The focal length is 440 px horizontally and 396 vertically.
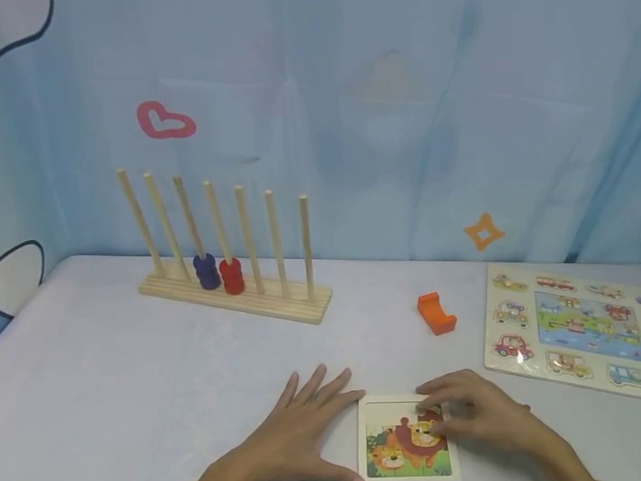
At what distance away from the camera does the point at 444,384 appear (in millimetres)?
512

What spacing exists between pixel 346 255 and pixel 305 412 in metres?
0.307

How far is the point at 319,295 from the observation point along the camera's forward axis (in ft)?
2.210

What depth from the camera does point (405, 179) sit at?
62.7 cm

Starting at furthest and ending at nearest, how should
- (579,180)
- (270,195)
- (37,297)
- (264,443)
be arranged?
(37,297) → (579,180) → (270,195) → (264,443)

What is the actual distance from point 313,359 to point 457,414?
0.197 meters

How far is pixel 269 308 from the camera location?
2.158 ft

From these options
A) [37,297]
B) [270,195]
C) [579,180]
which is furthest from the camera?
[37,297]

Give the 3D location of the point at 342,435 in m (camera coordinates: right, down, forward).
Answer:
(0.026, 0.245, 0.502)

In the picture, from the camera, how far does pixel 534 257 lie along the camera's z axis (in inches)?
28.52

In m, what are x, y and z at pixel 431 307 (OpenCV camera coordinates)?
(0.163, 0.109, 0.631)

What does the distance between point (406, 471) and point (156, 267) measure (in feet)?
1.554

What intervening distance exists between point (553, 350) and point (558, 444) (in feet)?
0.626

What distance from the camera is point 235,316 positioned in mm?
649

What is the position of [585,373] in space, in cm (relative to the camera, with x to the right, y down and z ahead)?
(34.7, 19.5, 53.7)

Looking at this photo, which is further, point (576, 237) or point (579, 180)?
point (576, 237)

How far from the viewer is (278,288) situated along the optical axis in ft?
2.241

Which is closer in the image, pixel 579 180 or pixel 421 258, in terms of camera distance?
pixel 579 180

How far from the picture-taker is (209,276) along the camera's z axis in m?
0.674

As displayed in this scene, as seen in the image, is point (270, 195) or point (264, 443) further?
point (270, 195)

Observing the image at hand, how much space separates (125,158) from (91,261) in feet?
0.623

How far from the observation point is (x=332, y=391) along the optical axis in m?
0.541

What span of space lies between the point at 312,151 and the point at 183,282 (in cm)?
29.6
